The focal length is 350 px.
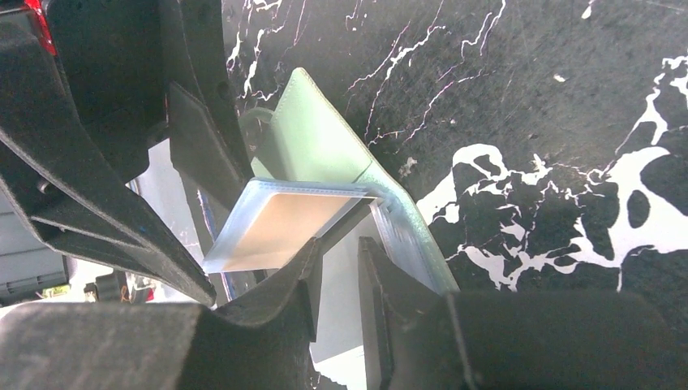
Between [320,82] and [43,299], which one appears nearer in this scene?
[320,82]

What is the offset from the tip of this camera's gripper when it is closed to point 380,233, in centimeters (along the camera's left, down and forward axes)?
(-1.8, -0.3, 1.5)

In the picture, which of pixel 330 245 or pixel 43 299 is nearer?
pixel 330 245

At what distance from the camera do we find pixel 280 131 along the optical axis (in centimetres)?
19.5

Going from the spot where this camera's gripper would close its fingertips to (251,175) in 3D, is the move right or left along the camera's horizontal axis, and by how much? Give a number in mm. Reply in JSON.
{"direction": "left", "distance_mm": 44}

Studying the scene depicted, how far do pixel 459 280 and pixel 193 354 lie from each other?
0.407 ft

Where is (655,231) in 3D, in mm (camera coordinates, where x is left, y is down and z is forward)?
(-83, 9, 92)

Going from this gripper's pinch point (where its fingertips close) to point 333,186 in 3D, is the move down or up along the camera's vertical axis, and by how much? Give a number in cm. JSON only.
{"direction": "up", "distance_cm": 2.4}

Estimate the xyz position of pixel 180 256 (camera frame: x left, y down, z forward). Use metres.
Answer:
(0.068, 0.024, 0.145)

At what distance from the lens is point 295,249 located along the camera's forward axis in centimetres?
18.5

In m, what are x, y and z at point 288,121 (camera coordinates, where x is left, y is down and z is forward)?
(0.030, -0.042, 0.190)

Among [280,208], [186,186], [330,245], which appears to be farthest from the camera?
[186,186]

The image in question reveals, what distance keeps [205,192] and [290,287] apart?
118 millimetres

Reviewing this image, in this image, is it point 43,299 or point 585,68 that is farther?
point 43,299

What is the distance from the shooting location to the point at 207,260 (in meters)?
0.17

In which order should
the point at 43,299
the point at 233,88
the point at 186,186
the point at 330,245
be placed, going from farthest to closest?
the point at 43,299 > the point at 186,186 > the point at 233,88 > the point at 330,245

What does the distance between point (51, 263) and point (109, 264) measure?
7.365 feet

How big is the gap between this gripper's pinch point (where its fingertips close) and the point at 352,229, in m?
0.03

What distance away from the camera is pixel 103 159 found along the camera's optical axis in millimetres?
122

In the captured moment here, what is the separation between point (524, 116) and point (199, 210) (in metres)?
0.38

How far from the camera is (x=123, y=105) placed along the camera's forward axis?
148 millimetres

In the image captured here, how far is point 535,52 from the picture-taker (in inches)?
4.31

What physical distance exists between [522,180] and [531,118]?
0.81 inches

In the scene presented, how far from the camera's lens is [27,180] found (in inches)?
4.98

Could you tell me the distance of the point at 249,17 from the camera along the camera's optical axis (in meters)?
0.26

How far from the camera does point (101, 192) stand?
0.12m

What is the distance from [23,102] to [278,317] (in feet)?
0.32
